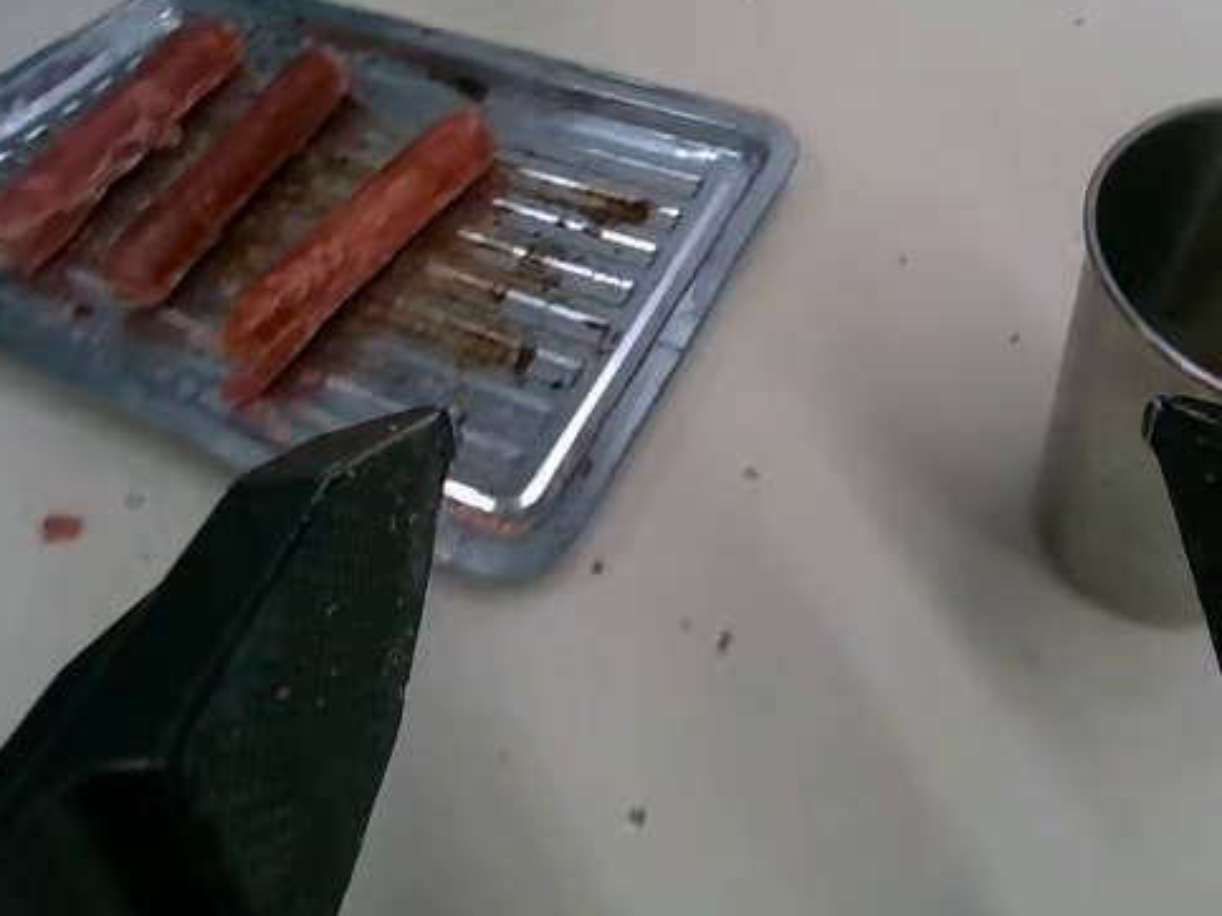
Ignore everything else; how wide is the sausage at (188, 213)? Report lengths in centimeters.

1.6 cm or so.

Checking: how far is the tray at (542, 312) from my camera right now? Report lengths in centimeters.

It's about 24.3 cm away.

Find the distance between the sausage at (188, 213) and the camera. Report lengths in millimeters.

It's 248 mm away.

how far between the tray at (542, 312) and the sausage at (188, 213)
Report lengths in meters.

I'd say 0.094 m.

